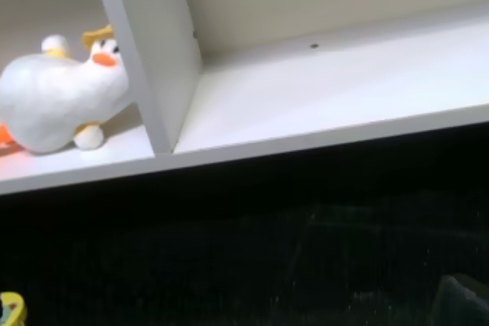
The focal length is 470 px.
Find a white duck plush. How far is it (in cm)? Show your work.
Position in the image: (60, 95)
Edge pixels: (28, 56), (44, 152)
Apparent size = sqrt((44 - 28)**2 + (152 - 56)**2) = 97 px
Actual size ~ 7.4 cm
Depth = focal length * actual size / apparent size = 470 * 7.4 / 97 = 35.9 cm
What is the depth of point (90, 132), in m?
0.355
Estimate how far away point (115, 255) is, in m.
0.379
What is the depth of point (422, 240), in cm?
31.7
